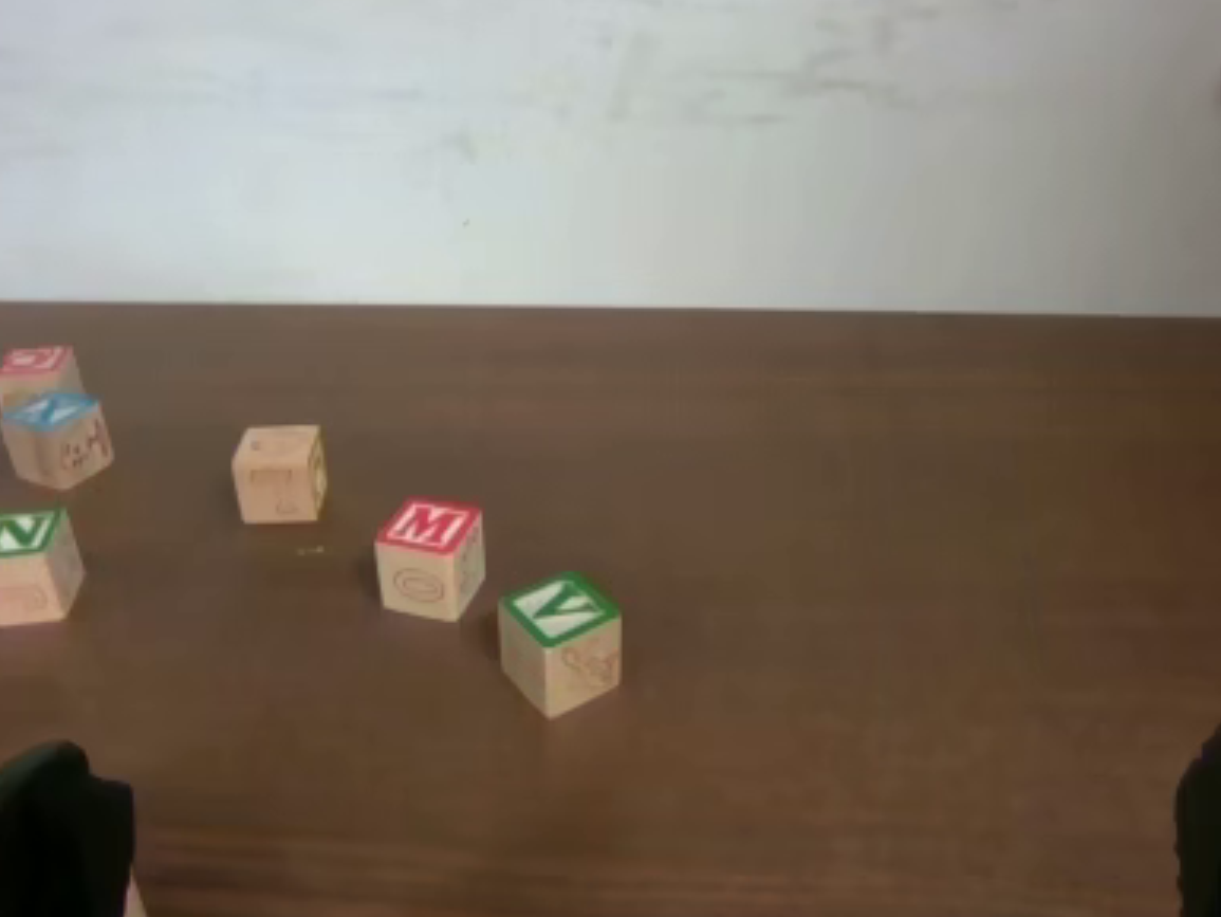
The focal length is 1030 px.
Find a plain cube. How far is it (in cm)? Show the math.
Position in the image: (277, 461)
Endpoints: (279, 426), (279, 521)
Size in the image = 521 - 426 = 95 px
Actual size ≈ 3.9 cm
Depth = focal length × actual size / size in the image = 1030 × 3.9 / 95 = 42.3 cm
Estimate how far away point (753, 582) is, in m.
0.394
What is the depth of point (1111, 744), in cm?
32.5
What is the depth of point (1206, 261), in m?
0.600
